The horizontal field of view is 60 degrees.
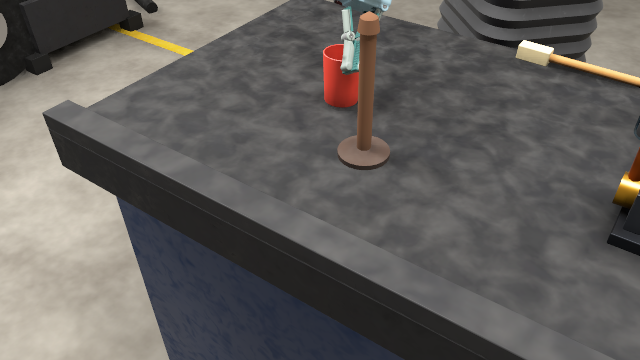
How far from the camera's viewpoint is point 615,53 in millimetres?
3089

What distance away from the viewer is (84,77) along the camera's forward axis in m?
2.98

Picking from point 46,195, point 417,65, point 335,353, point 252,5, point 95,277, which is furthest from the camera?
point 252,5

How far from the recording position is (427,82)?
1020 mm

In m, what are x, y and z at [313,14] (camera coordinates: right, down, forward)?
(-0.015, -0.374, 1.266)

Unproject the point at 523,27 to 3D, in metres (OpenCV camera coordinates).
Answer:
(0.477, -0.358, 1.314)

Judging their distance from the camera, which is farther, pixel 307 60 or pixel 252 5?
pixel 252 5

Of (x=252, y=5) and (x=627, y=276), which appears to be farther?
(x=252, y=5)

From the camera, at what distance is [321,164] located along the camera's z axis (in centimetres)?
83.6

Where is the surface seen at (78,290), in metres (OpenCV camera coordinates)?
(-0.798, 0.365, 1.851)

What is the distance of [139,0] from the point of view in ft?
11.98

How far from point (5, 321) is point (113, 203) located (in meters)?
0.58

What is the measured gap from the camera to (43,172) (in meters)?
2.35

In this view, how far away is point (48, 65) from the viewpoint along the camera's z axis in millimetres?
3030

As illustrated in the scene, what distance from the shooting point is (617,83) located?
100.6cm

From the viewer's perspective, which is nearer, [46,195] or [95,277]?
[95,277]

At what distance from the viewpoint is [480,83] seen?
1.01 m

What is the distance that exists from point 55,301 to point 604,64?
284.0cm

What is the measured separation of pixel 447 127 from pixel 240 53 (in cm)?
45.6

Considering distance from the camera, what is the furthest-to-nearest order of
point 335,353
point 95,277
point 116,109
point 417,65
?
point 95,277
point 417,65
point 116,109
point 335,353

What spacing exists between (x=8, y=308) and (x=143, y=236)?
1.04m

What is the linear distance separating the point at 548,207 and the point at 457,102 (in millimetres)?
280

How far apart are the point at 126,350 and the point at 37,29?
6.620 ft
